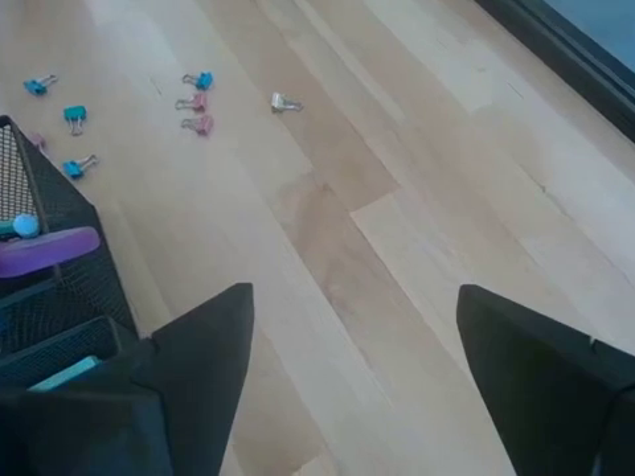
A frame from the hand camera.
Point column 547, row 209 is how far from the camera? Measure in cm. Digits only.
31.5

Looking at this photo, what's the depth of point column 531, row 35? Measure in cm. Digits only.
38.4

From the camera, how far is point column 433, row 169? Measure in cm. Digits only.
33.0

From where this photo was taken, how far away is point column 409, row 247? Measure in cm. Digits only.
30.1

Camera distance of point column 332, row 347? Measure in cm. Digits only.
27.1

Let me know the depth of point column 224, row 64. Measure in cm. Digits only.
37.8

